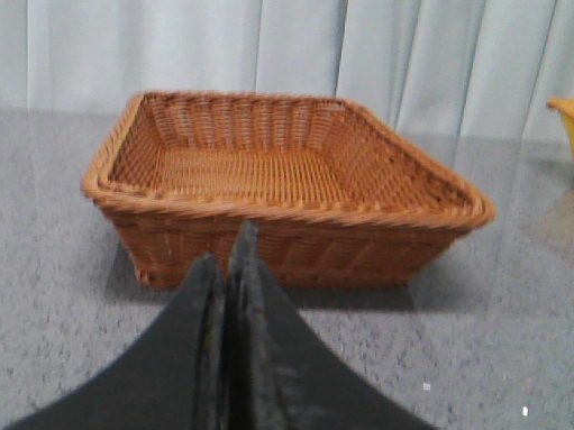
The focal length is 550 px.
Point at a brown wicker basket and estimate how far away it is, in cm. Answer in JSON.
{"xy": [289, 210], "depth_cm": 29.4}
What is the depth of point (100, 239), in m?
0.40
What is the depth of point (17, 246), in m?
0.38
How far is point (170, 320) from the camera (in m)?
0.09
